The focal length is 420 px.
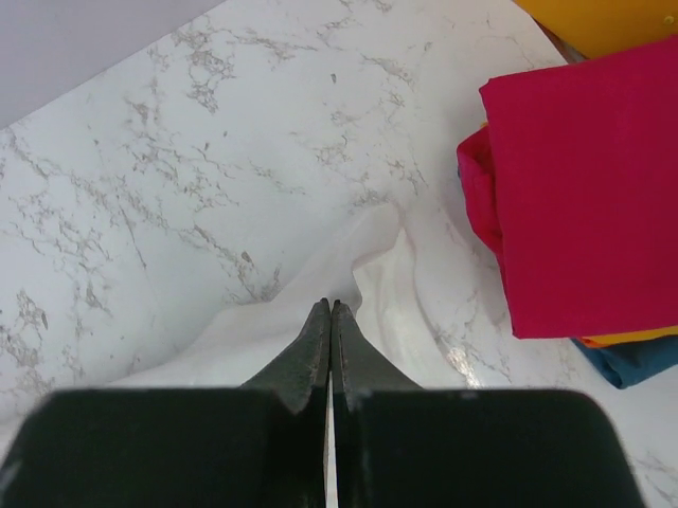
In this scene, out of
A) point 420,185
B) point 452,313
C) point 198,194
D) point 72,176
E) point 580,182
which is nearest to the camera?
point 580,182

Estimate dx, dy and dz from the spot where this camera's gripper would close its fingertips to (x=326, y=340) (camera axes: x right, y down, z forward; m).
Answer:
(-0.001, 0.001, -0.042)

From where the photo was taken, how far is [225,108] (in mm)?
491

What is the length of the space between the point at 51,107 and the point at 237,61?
0.255 meters

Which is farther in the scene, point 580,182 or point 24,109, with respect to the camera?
point 24,109

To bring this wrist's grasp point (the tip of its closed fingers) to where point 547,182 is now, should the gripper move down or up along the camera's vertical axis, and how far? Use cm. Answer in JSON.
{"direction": "up", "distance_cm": 7.9}

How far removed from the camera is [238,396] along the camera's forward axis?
0.111 feet

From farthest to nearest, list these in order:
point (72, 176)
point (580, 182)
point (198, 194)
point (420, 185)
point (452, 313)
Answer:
point (72, 176), point (198, 194), point (420, 185), point (452, 313), point (580, 182)

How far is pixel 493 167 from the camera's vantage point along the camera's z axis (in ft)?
1.147

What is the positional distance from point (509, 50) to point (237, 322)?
1.365 feet

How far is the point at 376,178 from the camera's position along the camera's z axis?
445 millimetres

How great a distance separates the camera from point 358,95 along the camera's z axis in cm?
46.7

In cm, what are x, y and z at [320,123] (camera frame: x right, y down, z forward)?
(-1.9, -14.9, 46.8)

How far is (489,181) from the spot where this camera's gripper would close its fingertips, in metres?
0.251

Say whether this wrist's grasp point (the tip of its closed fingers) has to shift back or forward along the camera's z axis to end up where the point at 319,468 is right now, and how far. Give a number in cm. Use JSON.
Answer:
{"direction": "back", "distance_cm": 8.8}

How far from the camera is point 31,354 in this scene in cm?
46.7

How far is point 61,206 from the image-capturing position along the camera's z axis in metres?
0.499

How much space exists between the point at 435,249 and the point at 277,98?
0.253 meters

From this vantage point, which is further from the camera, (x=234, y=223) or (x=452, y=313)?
(x=234, y=223)

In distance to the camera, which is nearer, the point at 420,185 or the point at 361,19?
the point at 420,185

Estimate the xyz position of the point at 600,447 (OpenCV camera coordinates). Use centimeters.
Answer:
(2.0, 1.5, 3.1)

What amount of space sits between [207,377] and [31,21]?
0.423 m

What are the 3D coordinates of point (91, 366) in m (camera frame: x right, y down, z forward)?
(-0.270, 0.123, 0.452)

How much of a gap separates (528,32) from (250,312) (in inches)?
16.91

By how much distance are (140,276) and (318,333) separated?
414mm

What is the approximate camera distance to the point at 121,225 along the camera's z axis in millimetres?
481

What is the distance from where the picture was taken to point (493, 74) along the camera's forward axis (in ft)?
1.472
